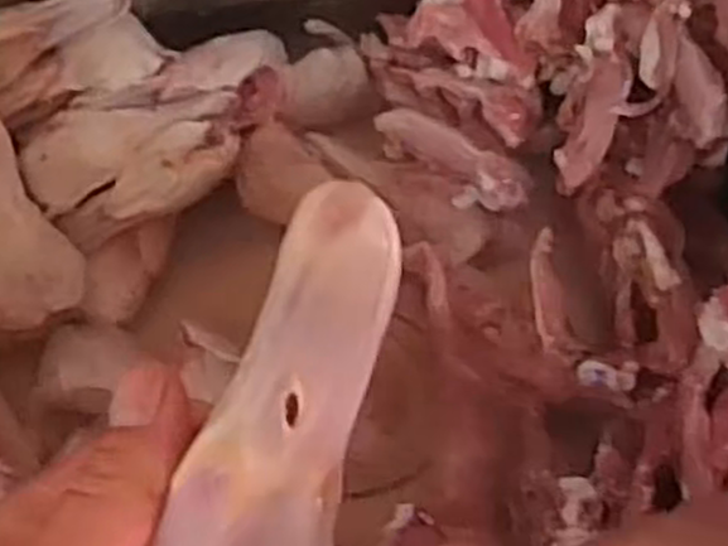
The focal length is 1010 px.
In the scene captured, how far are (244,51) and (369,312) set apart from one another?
1.475ft

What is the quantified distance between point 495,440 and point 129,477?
35.7 centimetres

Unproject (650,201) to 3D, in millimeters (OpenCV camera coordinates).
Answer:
(161, -40, 567)

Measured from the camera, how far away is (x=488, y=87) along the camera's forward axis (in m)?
0.61

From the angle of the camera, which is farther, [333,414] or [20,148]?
[20,148]

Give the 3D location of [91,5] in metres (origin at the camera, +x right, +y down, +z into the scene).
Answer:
(-0.164, -0.161, 0.620)

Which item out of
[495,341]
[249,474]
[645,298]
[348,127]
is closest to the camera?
[249,474]

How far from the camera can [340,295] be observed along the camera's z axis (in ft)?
0.68

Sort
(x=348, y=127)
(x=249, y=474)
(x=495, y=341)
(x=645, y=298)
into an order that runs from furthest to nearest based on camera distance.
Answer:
1. (x=348, y=127)
2. (x=495, y=341)
3. (x=645, y=298)
4. (x=249, y=474)

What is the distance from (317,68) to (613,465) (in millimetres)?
305

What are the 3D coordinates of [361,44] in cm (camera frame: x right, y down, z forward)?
(-0.1, -14.5, 65.1)

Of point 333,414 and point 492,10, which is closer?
point 333,414

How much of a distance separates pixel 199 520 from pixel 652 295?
36.8 centimetres

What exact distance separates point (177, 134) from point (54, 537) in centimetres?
41.6

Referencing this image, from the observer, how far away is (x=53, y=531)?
0.662 feet

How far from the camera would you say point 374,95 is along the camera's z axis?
64.0 cm

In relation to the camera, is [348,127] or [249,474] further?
[348,127]

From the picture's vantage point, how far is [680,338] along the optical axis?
0.51 metres

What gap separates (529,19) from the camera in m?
0.59

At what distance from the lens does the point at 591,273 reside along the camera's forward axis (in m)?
0.59

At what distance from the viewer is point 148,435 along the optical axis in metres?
0.22

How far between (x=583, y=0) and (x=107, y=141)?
290 millimetres

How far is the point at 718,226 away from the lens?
0.57 metres
